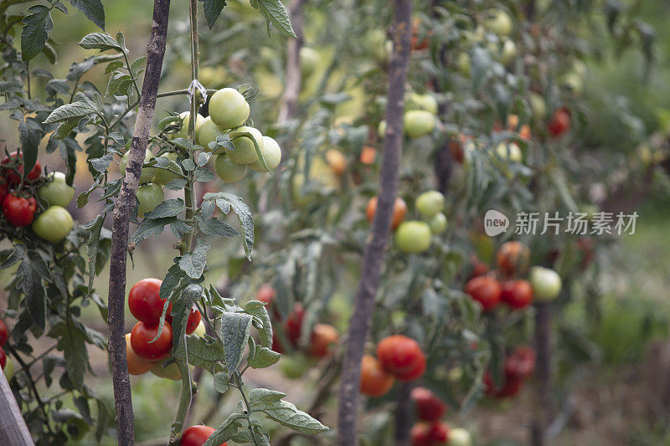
Depth to the green tomato at pixel (229,108), please. Give it in cm. Number only.
=> 112.8
Depth to the spot at pixel (373,254), please. Give it in cm. Number only.
=> 163.1
Depth to the serrated leaf at pixel (283,411), please. Give it in cm. Number only.
=> 114.6
Depth to the spot at pixel (195,352), please. Give it in cm. Number only.
=> 119.4
Depth to the spot at pixel (229,330), please. Give it in cm. Number only.
=> 109.6
Depth to the spot at pixel (30,132), please. Give it in cm. Number only.
=> 126.3
Find the distance between the green tomato at pixel (229,108) and the serrated leaf at pixel (283,411). Give it in cm. Number only.
=> 39.7
